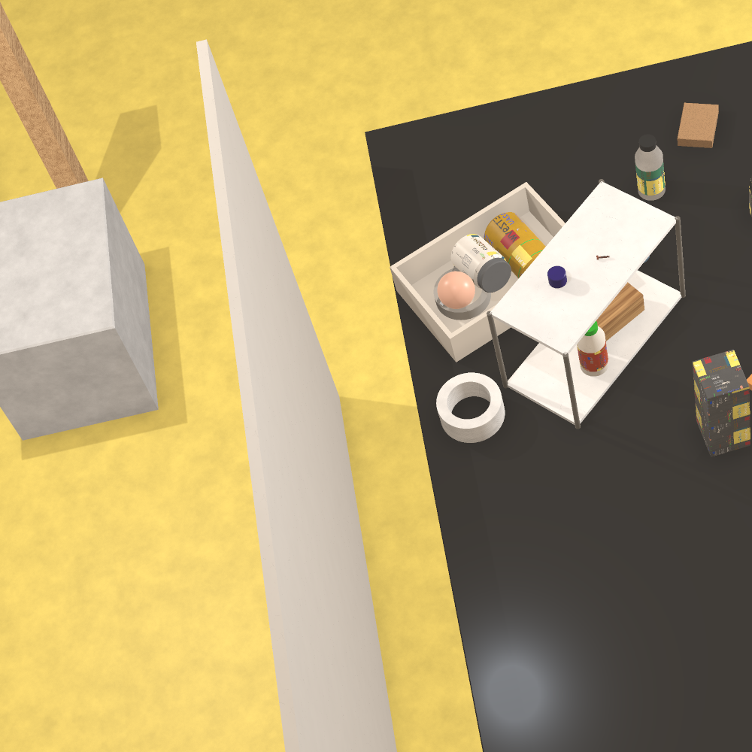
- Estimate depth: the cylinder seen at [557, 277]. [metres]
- Roughly 3.01 m.
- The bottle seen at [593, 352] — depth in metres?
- Roughly 3.12 m.
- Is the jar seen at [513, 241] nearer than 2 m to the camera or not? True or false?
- False.
